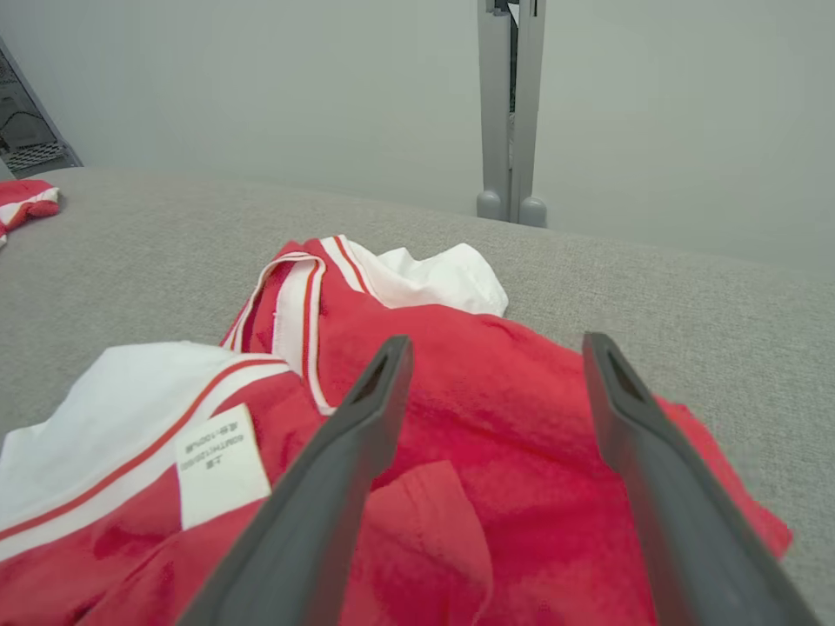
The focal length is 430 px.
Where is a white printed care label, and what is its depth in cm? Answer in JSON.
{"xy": [223, 481], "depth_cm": 13.2}
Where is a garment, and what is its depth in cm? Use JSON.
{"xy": [3, 205], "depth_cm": 36.7}
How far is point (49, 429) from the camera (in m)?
0.175
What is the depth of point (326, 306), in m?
0.231
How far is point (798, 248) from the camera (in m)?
0.541
